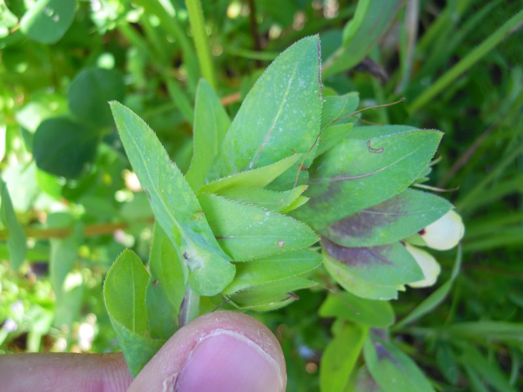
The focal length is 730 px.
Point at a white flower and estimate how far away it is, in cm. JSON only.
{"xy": [444, 232], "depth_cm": 12.2}
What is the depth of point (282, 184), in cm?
11.3
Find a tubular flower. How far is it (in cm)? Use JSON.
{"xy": [424, 266], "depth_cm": 12.6}
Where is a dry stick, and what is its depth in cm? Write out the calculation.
Position in the image: (339, 119)
Edge pixels: (293, 185), (403, 97)
Size in pixels = sqrt((403 - 293)^2 + (185 - 97)^2) = 141 px
Real size ≈ 2.2 cm
Distance = focal length * real size / size in pixels = 730 * 2.2 / 141 = 11.4 cm
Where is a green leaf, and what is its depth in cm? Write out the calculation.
Position in the image: (174, 205)
Edge pixels: (115, 102), (221, 290)
Size in pixels = sqrt((221 - 115)^2 + (290 - 102)^2) = 216 px
Real size ≈ 3.2 cm
Distance = focal length * real size / size in pixels = 730 * 3.2 / 216 = 10.8 cm
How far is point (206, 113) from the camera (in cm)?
12.3
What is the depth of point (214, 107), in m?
0.124
